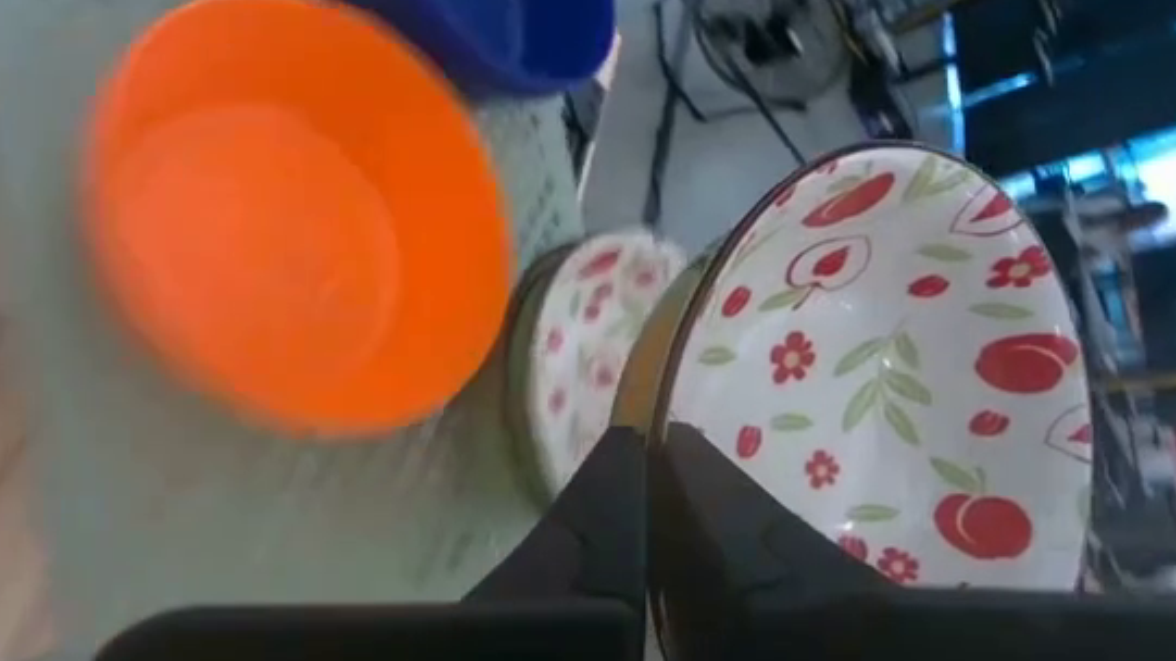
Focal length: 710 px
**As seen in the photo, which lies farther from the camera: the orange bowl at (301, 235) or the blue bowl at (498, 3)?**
the blue bowl

